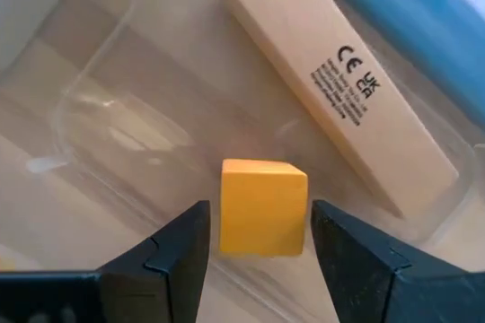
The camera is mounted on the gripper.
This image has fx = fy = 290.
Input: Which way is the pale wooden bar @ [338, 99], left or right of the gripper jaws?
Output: right
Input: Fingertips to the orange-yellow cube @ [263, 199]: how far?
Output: 12 mm
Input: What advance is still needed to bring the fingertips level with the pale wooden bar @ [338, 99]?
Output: 17 mm
